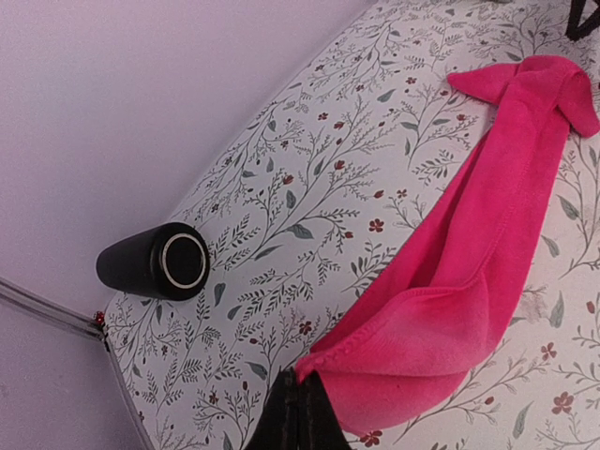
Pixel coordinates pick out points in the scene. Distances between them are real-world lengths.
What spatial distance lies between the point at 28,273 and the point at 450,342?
0.601 metres

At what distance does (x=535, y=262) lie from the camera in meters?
0.226

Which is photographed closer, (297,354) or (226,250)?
(297,354)

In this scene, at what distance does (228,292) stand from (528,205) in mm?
343

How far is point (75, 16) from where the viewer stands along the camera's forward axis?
306 millimetres

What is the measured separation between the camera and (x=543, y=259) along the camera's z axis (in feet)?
0.733

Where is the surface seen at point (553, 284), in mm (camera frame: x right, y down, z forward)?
(218, 54, 209)

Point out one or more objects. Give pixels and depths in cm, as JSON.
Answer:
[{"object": "cloth", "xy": [469, 281], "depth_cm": 22.4}]

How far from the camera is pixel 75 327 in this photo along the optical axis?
477 millimetres

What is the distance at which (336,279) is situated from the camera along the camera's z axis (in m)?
0.320

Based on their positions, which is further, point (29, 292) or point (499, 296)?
point (29, 292)

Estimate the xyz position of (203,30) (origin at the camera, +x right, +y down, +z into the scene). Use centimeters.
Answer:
(-15.0, -30.5, 43.7)

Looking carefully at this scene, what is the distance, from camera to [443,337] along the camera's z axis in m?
0.206

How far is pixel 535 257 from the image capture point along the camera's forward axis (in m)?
0.228

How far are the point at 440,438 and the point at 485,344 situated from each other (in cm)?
8.4

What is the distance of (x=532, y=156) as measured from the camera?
0.849ft

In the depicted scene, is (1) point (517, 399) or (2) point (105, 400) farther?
(2) point (105, 400)

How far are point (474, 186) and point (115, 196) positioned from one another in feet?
1.653
